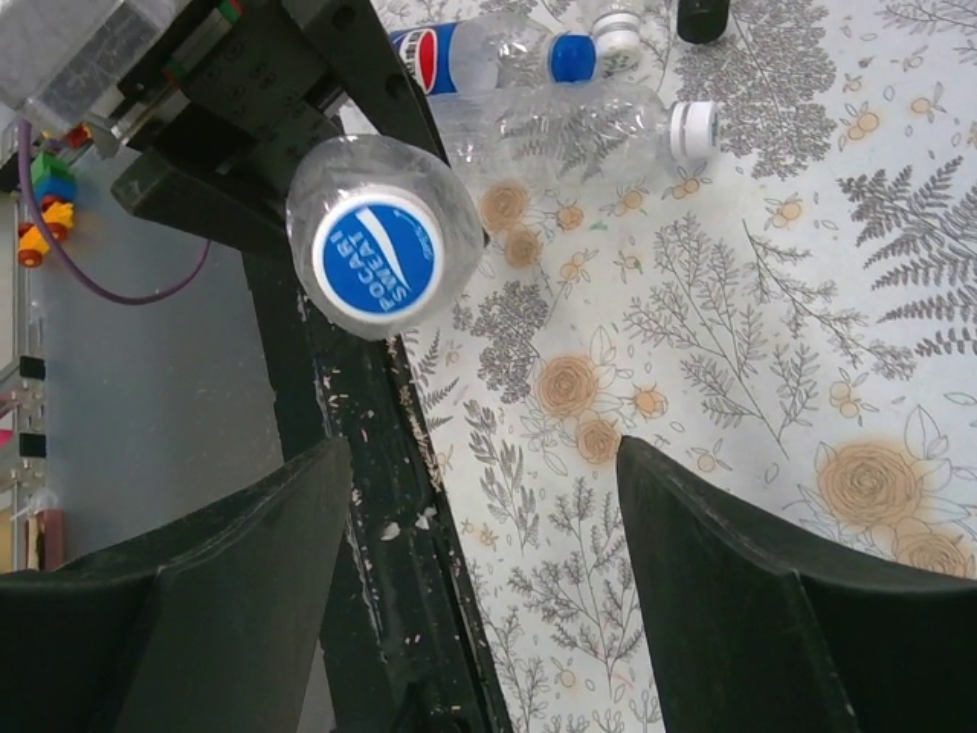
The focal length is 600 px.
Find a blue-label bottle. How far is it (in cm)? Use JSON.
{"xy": [473, 54], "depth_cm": 40.9}
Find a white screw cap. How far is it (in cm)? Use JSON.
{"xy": [695, 130], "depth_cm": 32.7}
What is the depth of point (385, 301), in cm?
13.5
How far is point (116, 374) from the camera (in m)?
0.67
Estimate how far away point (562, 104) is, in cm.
36.7
